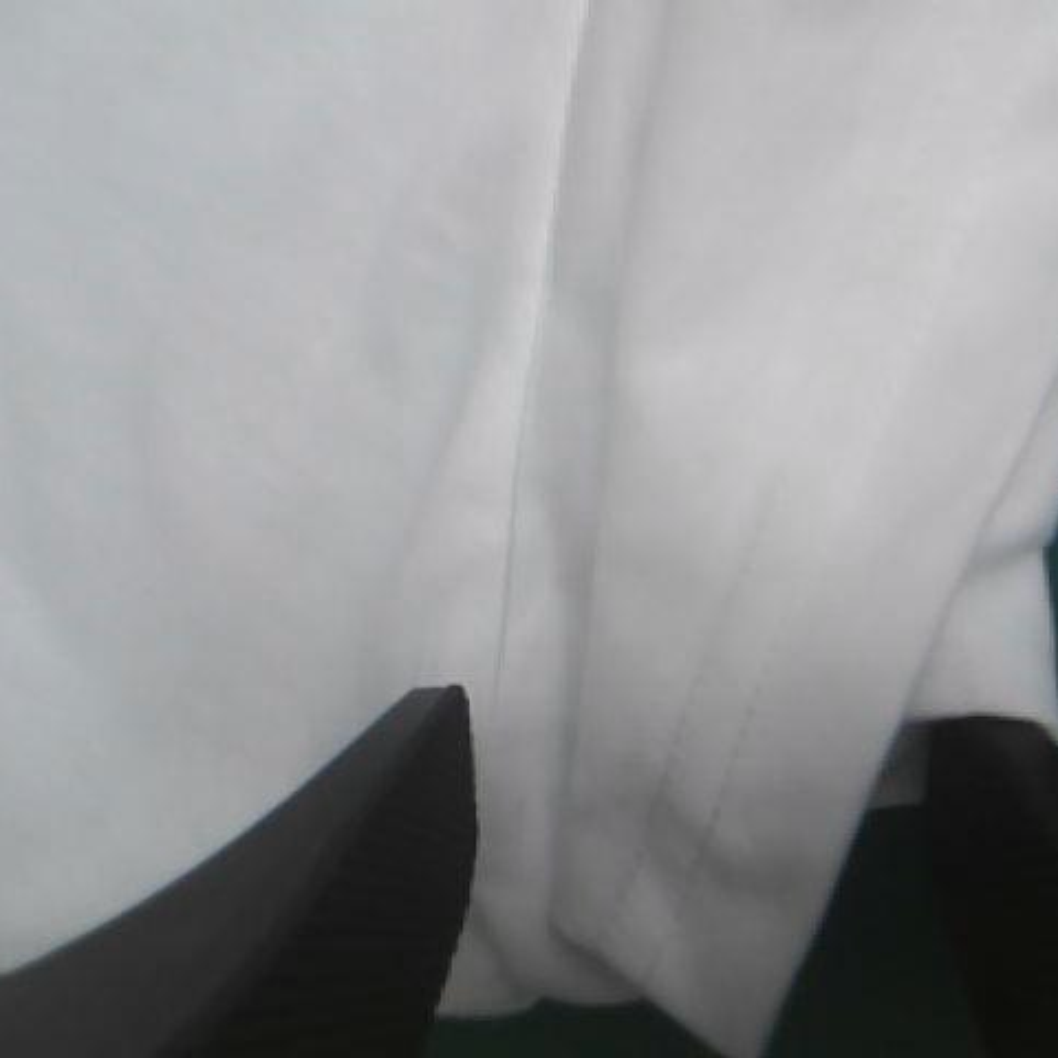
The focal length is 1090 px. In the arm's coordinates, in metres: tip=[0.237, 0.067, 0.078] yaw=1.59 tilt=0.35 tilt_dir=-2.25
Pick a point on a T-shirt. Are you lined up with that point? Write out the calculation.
T-shirt: at (708, 554)
Going straight down, the gripper lands at: (695, 763)
Gap right in the image: about 0.002 m
Gap up in the image: about 0.026 m
Image right, in the arm's axes = (cos(yaw), sin(yaw)) = (cos(1.59), sin(1.59)) = (-0.019, 1.000)
Image up, in the arm's axes = (-sin(yaw), cos(yaw)) = (-1.000, -0.019)
Move = gap right * image right + gap up * image up = 0.002 * (-0.019, 1.000) + 0.026 * (-1.000, -0.019) = (-0.026, 0.002) m
New position = tip + move = (0.237, 0.067) + (-0.026, 0.002) = (0.211, 0.069) m
Distance to move = sqrt((-0.026)^2 + 0.002^2) = 0.026 m
Lined up (within 0.02 m)? 0.026 >= 0.02, so no
